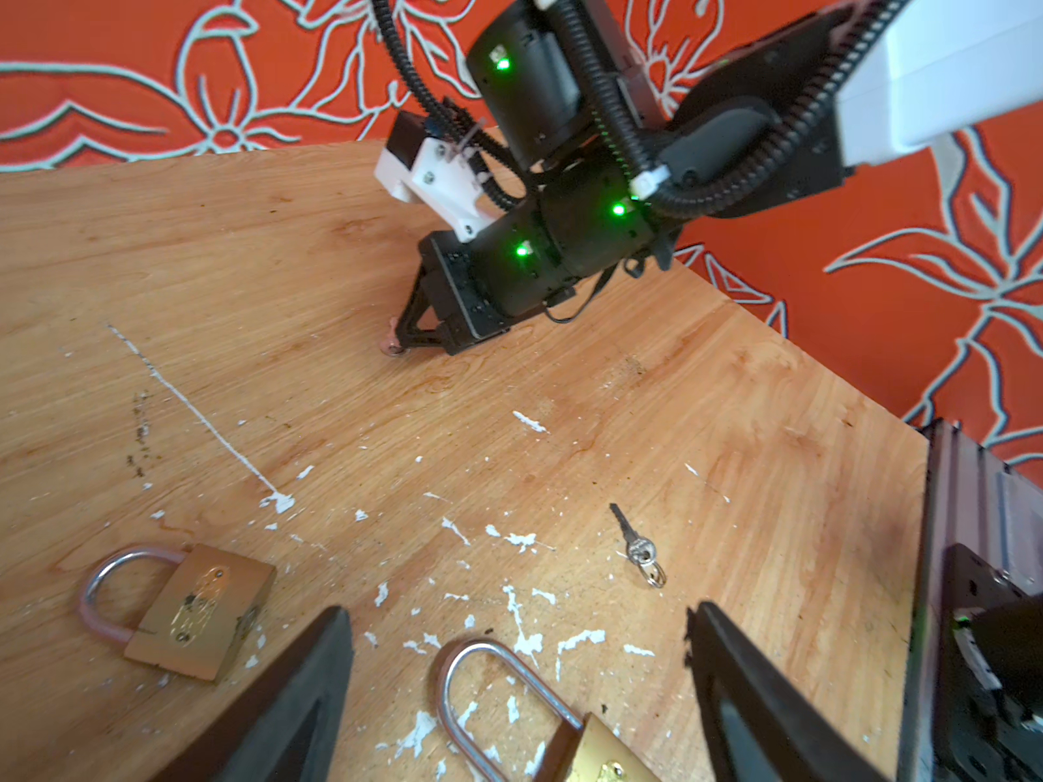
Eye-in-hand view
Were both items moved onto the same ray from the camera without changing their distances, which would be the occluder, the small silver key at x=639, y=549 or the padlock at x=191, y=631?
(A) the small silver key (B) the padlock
B

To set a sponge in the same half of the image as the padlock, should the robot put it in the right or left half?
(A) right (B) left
B

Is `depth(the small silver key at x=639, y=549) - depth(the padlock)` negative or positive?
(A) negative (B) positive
B

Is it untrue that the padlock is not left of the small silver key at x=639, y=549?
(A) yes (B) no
A

